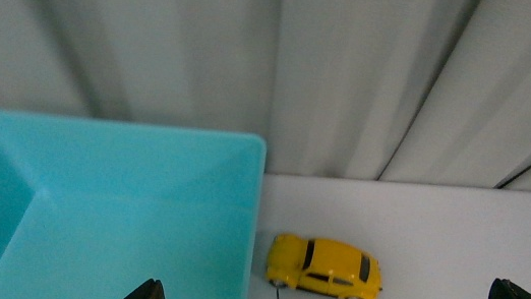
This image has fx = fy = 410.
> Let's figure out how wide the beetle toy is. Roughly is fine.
Side to side, the width of the beetle toy is about 5 centimeters.
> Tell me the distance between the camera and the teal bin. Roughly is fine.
The image puts the teal bin at a depth of 35 centimeters.
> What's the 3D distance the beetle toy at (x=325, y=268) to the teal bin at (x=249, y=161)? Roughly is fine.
Measured in 3D, the distance from the beetle toy to the teal bin is 11 centimeters.
